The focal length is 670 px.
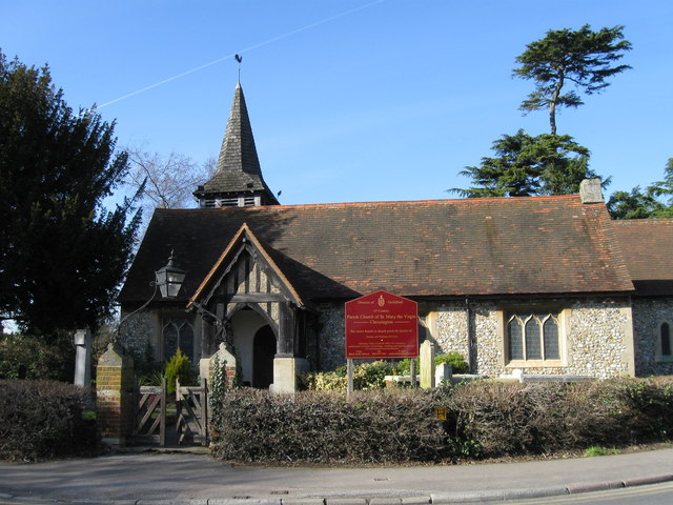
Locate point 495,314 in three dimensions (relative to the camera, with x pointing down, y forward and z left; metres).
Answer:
(1.89, 20.77, -4.91)

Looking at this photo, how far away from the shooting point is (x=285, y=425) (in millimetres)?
11445

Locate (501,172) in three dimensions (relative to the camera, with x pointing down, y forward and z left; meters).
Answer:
(-5.07, 42.53, -10.38)

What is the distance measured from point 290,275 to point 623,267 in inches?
405

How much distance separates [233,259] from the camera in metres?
18.6

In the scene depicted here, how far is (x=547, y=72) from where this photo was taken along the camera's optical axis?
45156 millimetres

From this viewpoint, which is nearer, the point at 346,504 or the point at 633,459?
the point at 346,504

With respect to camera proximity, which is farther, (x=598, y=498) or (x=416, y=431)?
(x=416, y=431)

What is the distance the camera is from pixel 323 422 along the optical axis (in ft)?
37.4

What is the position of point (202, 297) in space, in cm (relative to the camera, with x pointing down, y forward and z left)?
(123, 1850, 368)

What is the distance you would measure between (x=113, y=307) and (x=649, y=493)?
18.4m

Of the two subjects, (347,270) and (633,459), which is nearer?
(633,459)

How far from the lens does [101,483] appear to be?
1008 cm

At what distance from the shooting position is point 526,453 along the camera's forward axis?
11.8 meters

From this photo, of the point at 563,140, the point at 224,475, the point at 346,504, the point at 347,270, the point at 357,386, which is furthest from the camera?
the point at 563,140

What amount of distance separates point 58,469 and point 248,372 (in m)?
10.2

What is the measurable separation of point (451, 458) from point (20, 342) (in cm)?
1946

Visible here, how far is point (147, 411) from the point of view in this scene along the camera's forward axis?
43.7 feet

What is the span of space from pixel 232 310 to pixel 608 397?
32.8 ft

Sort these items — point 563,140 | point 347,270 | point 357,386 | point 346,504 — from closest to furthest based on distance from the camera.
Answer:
point 346,504 < point 357,386 < point 347,270 < point 563,140

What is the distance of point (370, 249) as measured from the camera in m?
22.8

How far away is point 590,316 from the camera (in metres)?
20.5

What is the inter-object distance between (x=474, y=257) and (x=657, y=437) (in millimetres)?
10007
